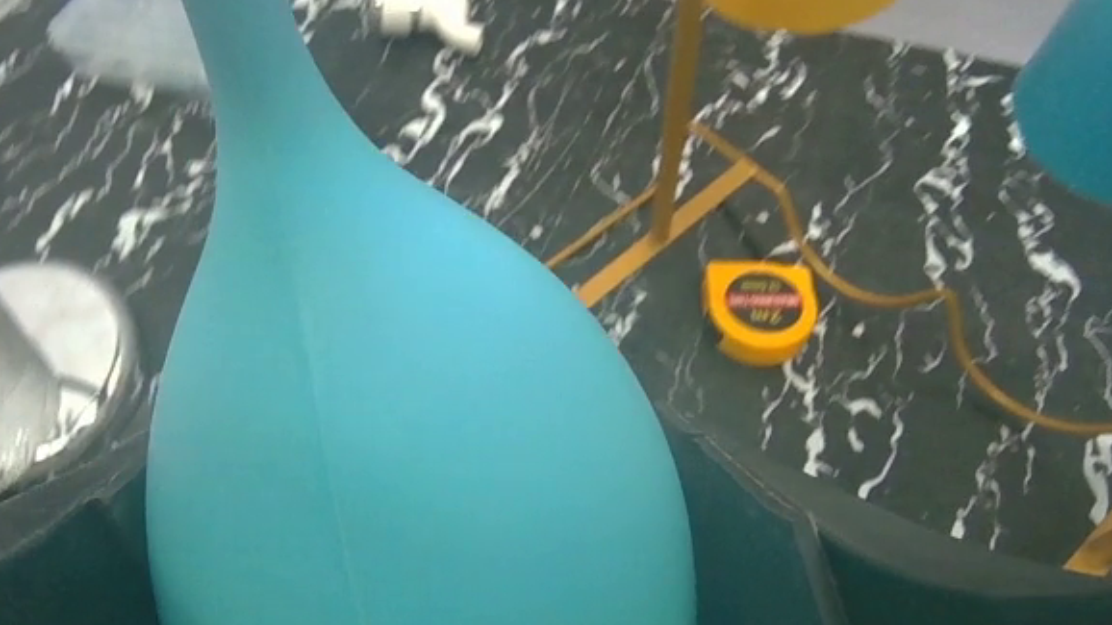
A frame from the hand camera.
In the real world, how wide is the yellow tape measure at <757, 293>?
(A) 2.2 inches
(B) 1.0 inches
A
